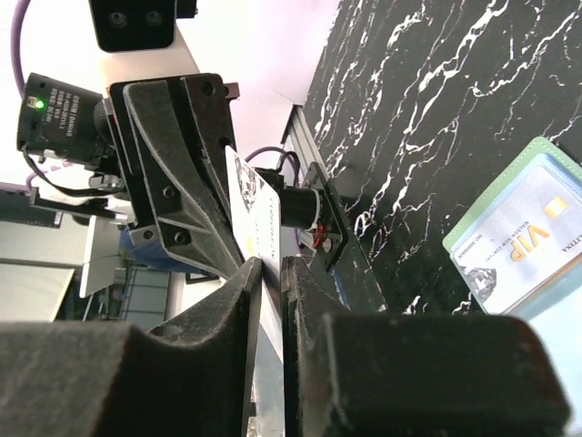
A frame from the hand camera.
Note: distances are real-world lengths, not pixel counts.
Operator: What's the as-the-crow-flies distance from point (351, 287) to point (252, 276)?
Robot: 33.6 cm
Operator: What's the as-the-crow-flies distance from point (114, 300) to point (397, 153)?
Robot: 274.3 cm
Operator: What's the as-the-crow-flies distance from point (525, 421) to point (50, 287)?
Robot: 361.5 cm
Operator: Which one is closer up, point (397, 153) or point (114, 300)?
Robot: Point (397, 153)
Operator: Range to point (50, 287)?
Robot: 296.5 cm
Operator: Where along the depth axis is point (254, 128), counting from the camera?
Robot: 76.1 cm
